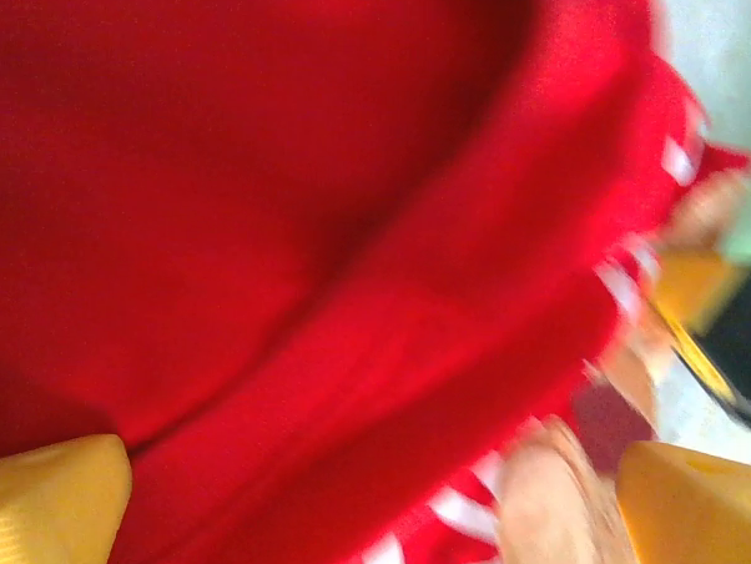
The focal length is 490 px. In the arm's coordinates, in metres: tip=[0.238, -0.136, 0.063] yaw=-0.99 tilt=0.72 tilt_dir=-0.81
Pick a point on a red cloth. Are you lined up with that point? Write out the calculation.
Red cloth: pixel (297, 221)
Spot straight below the gripper: (292, 401)
Error right in the picture ≈ 0.008 m
Error up in the picture ≈ 0.040 m
Picture right, in the arm's axes = (cos(yaw), sin(yaw)) = (cos(-0.99), sin(-0.99)) = (0.549, -0.836)
Picture up, in the arm's axes = (-sin(yaw), cos(yaw)) = (0.836, 0.549)
Move = error right × picture right + error up × picture up = 0.008 × (0.549, -0.836) + 0.040 × (0.836, 0.549) = (0.038, 0.015) m
New position = tip + move = (0.238, -0.136) + (0.038, 0.015) = (0.276, -0.121) m
Distance to move = √(0.038² + 0.015²) = 0.041 m
Lined up (within 0.02 m)? 0.041 ≥ 0.02, so no
